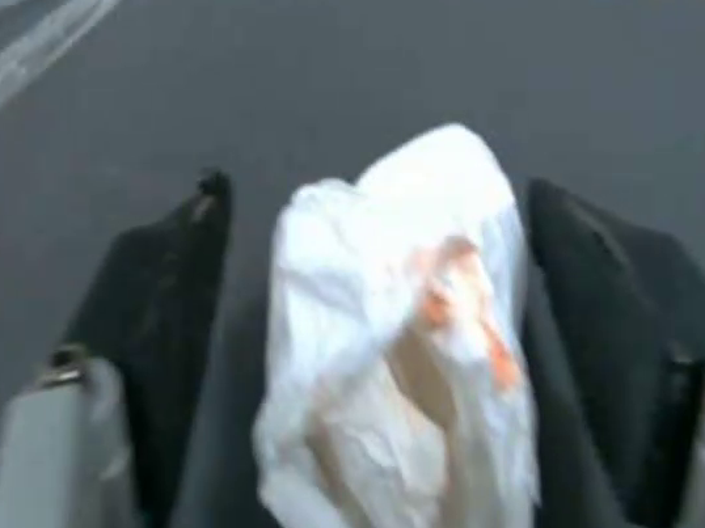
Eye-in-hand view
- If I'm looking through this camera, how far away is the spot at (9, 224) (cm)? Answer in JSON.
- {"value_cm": 13.9}
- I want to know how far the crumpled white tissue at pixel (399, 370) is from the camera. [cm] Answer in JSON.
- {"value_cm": 8.3}
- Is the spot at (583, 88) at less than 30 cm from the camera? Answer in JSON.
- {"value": true}
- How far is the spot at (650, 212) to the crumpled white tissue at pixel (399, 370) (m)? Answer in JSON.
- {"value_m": 0.099}
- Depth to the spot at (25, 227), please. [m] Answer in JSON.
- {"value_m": 0.139}
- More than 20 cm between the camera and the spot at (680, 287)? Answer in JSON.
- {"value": false}
